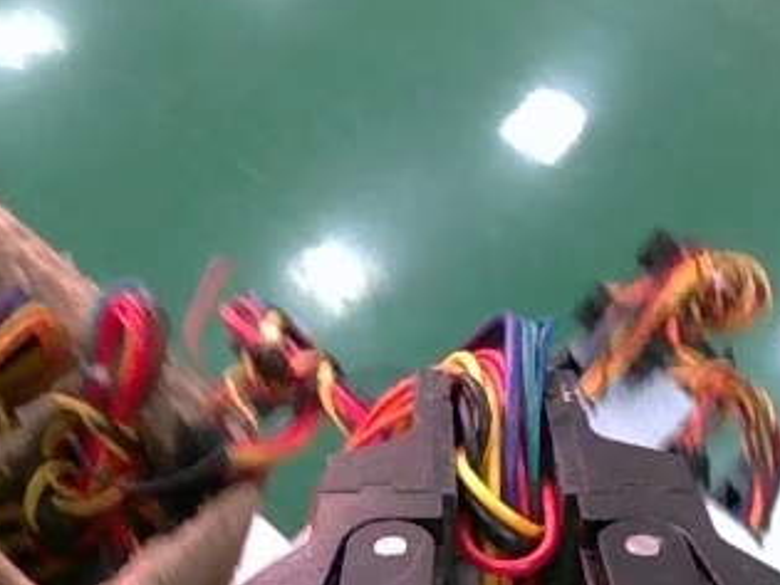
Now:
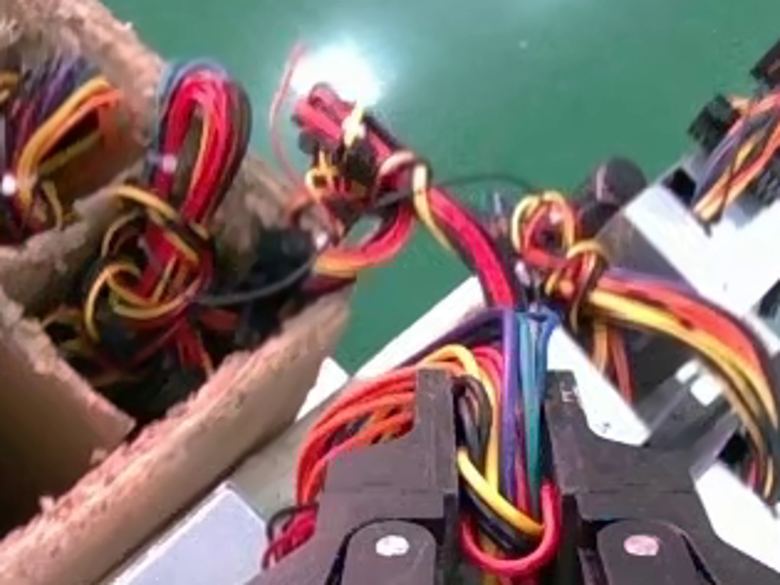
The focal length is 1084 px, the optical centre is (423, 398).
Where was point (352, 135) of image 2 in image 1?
[268, 336]
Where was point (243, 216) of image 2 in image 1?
[167, 416]
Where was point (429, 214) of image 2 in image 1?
[331, 406]
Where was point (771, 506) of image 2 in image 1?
out of view
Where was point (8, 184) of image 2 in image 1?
out of view
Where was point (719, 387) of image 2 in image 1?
hidden
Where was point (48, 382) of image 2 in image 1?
out of view
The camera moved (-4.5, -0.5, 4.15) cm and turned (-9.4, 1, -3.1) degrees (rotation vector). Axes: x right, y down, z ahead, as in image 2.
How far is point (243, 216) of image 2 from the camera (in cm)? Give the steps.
Match in image 1: (167, 416)
Lens distortion: small
Corrected for the turn = (167, 416) rotated by (9.4, -1, 3.1) degrees = (148, 222)
Parallax in x = 148 - 243 = -95 px
Pixels from centre = 148 - 423 = -275 px
Depth = (focal length · move right - pixels from centre · move ahead) / parallax = (1084 · (-4.5) - (-275) · 4.15) / (-95) = (-4878 - (-1141.25)) / (-95) = -3736.75 / (-95) = 39.3 cm
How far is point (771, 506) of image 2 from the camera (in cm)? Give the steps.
Match in image 1: out of view, so can't triangulate
Depth by eye ≈ 38.4 cm
